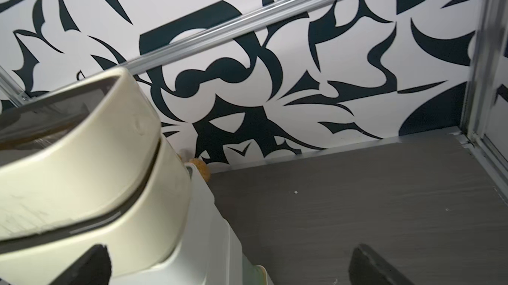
- Figure out the distance from the fingertips to the cream boxes at (43, 189). I need it in m. A rough figure will do. Answer in a sentence.
- The separation between the fingertips and the cream boxes at (43, 189) measures 0.15 m.
